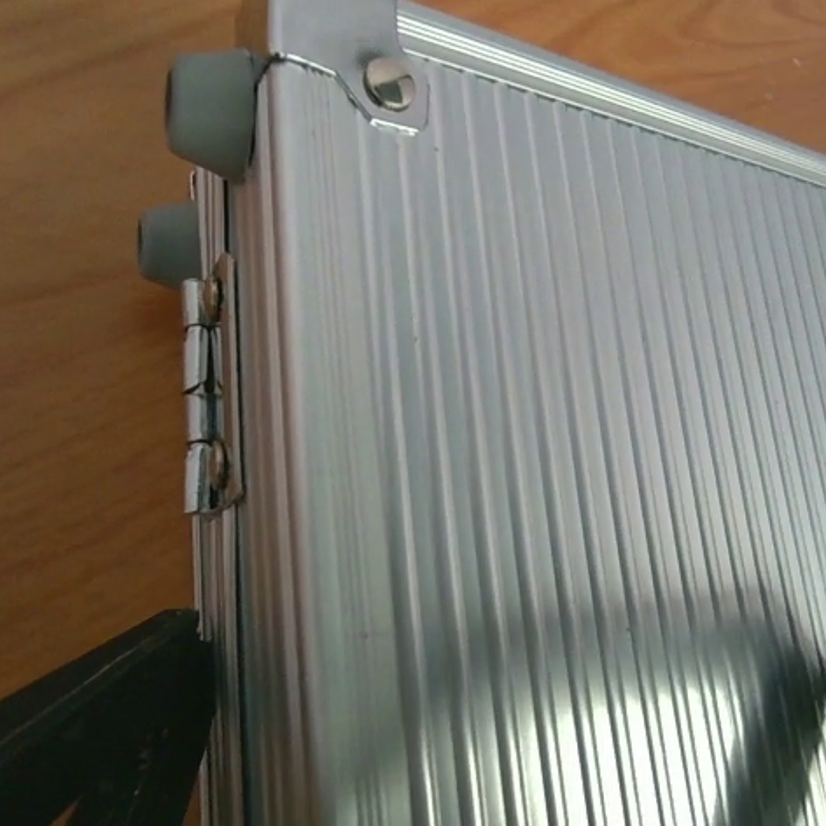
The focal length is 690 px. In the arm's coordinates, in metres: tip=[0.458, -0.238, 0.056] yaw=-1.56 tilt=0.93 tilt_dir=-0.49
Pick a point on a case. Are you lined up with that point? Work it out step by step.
Case: at (592, 389)
Where the gripper would land if it went straight down: (523, 658)
Gap right in the picture: about -0.005 m (measured in the arm's xy plane; from this camera angle, the point appears right of the landing spot)
Gap up in the picture: about 0.031 m
Picture right, in the arm's axes = (cos(yaw), sin(yaw)) = (cos(-1.56), sin(-1.56)) = (0.011, -1.000)
Picture up, in the arm's axes = (-sin(yaw), cos(yaw)) = (1.000, 0.011)
Move = gap right * picture right + gap up * picture up = -0.005 * (0.011, -1.000) + 0.031 * (1.000, 0.011) = (0.031, 0.005) m
New position = tip + move = (0.458, -0.238) + (0.031, 0.005) = (0.489, -0.233) m
Length of the move = sqrt(0.031^2 + 0.005^2) = 0.031 m
Lined up (within 0.02 m)? 0.031 >= 0.02, so no
